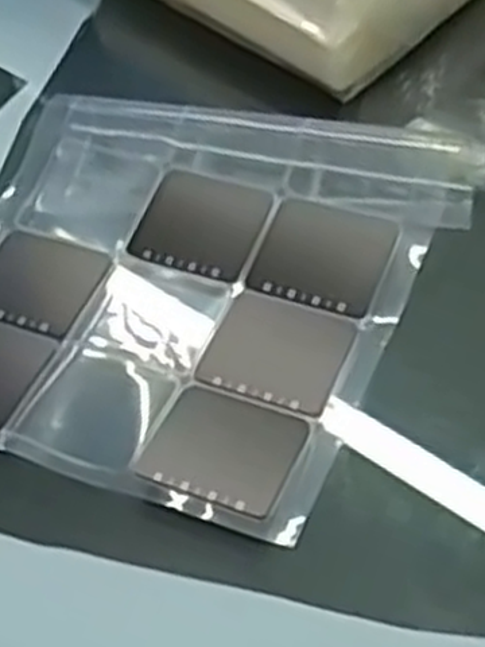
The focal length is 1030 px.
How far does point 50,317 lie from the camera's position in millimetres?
451

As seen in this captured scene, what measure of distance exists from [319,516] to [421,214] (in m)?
0.150

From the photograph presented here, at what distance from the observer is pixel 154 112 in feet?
1.657

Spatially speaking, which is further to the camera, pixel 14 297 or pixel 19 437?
pixel 14 297

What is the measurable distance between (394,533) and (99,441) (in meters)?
0.120

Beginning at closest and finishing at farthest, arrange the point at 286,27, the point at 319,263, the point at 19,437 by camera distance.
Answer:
1. the point at 19,437
2. the point at 319,263
3. the point at 286,27

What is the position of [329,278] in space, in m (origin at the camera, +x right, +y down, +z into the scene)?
(0.037, -0.019, 0.451)

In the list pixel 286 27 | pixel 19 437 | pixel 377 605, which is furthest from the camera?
pixel 286 27

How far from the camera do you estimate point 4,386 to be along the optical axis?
0.428 meters

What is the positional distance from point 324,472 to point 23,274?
172 millimetres

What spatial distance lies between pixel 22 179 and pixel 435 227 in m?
0.199

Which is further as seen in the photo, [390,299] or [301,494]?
[390,299]

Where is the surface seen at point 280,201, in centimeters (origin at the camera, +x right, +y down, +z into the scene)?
(1.7, -5.5, 47.3)

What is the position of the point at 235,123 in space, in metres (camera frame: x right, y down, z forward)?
(-0.004, -0.094, 0.495)

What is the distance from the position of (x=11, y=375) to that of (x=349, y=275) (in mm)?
150

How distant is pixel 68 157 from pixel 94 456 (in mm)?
173

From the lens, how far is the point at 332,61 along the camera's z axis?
0.505 metres

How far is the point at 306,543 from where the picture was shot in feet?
1.265

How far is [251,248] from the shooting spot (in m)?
0.464

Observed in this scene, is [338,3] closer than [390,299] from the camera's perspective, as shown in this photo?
No

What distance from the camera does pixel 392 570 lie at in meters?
0.376

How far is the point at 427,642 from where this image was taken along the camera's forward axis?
76.6 cm

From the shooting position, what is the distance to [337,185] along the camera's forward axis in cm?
48.9
